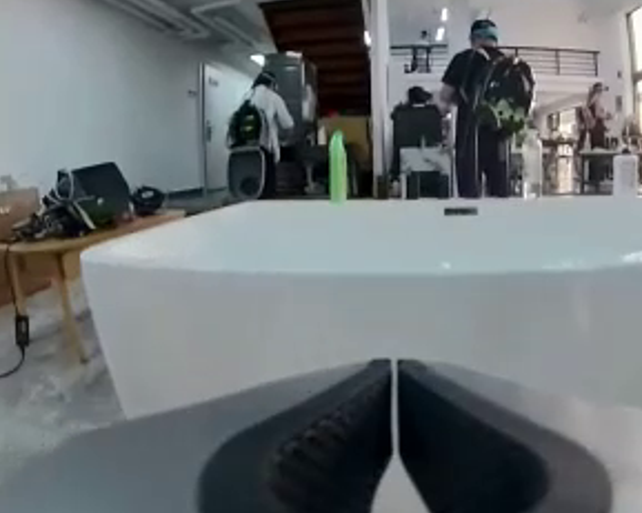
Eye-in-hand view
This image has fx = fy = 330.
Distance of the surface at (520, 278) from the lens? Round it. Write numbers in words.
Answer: Thirty-six centimetres.
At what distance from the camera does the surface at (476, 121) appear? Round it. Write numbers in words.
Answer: One hundred fifty-five centimetres.
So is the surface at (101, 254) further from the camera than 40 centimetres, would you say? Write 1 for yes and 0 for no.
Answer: 1
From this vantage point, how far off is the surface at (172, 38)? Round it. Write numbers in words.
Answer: Three hundred sixty-seven centimetres.
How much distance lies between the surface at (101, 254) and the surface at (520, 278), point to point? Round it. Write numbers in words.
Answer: Sixty-five centimetres.
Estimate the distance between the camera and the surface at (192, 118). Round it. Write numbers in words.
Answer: Four hundred forty centimetres.
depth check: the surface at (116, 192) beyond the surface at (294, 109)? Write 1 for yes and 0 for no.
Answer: 0
